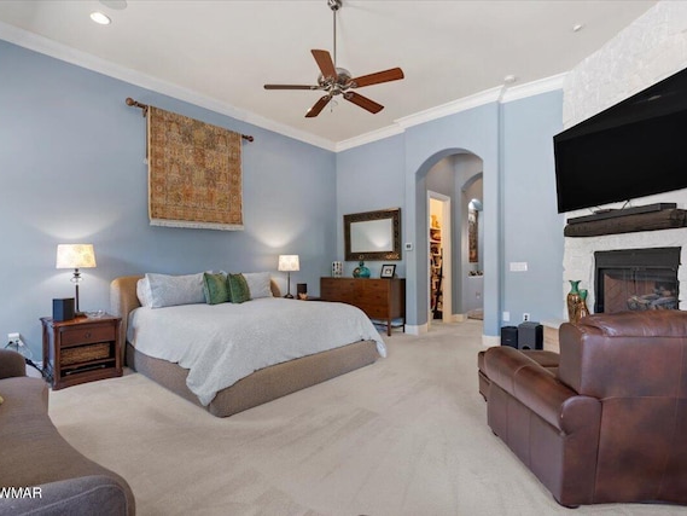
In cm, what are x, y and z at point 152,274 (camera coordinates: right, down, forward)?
(-209, 18, 380)

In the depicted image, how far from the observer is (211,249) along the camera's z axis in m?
4.75

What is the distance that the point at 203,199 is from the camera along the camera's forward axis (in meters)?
4.57

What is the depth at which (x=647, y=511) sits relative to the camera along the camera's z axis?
1.63 meters

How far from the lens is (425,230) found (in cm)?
579

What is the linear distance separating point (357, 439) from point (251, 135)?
14.6 feet

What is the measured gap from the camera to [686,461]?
156cm

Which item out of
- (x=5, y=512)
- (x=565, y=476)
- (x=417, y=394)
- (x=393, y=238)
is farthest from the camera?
(x=393, y=238)

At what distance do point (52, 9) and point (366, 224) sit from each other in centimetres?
462

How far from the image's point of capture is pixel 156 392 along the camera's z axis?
301cm

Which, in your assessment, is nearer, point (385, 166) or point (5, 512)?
point (5, 512)

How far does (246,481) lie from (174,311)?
209 cm

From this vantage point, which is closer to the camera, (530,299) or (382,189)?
(530,299)

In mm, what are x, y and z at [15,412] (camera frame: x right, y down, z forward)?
(-1401, 658, 1456)

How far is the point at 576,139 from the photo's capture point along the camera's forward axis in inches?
153

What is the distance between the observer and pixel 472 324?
6.47m

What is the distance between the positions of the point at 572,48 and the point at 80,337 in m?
5.61

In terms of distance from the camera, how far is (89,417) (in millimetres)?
2488

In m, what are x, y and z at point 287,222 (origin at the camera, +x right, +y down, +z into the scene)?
(-0.92, -0.57, 5.76)

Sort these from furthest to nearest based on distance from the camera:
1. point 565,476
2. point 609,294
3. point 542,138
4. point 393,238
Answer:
1. point 393,238
2. point 542,138
3. point 609,294
4. point 565,476

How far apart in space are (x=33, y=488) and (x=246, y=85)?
4464 mm

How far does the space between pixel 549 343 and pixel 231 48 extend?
15.2 ft

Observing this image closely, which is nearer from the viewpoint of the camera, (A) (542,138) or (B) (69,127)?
(B) (69,127)
